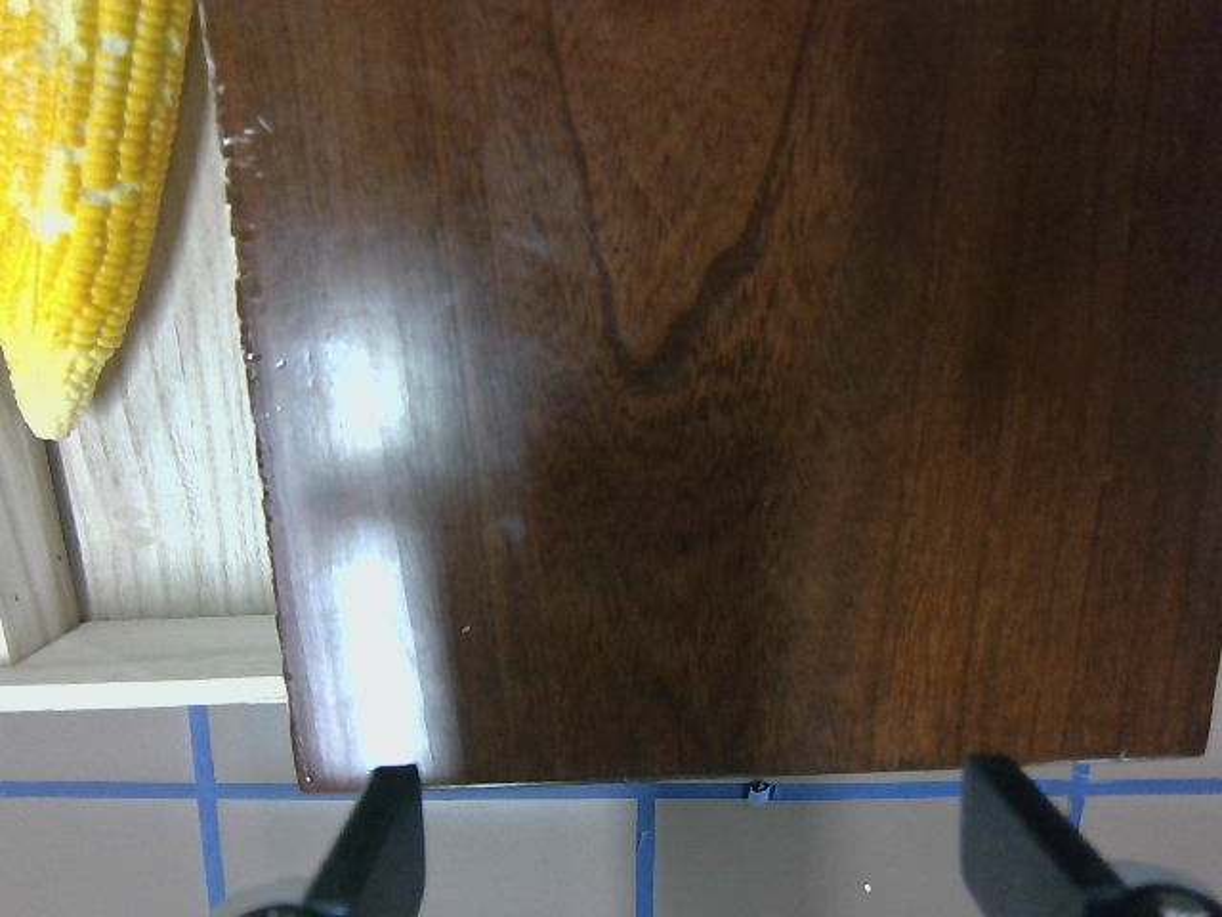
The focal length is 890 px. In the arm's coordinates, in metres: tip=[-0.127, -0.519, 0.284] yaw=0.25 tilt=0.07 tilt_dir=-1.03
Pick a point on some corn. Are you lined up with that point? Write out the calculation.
Corn: at (90, 67)
Spot straight below the gripper: (658, 622)
Error right in the image ≈ -0.153 m
Error up in the image ≈ 0.152 m
Image right, in the arm's axes = (cos(yaw), sin(yaw)) = (cos(0.25), sin(0.25)) = (0.969, 0.247)
Image up, in the arm's axes = (-sin(yaw), cos(yaw)) = (-0.247, 0.969)
Move = error right * image right + error up * image up = -0.153 * (0.969, 0.247) + 0.152 * (-0.247, 0.969) = (-0.186, 0.109) m
Goal = tip + move = (-0.127, -0.519) + (-0.186, 0.109) = (-0.313, -0.410) m
Length of the move = sqrt((-0.186)^2 + 0.109^2) = 0.216 m
Lined up (within 0.02 m)? 0.216 >= 0.02, so no
